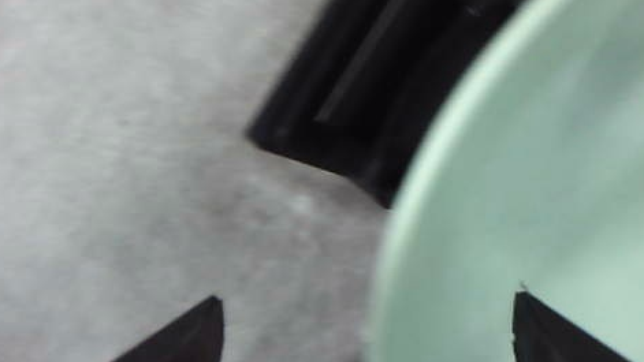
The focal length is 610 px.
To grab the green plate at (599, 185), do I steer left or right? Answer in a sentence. The side of the gripper that the green plate at (599, 185) is on is the right.
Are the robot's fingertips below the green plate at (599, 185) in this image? Yep.
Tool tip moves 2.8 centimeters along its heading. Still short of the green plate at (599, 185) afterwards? yep
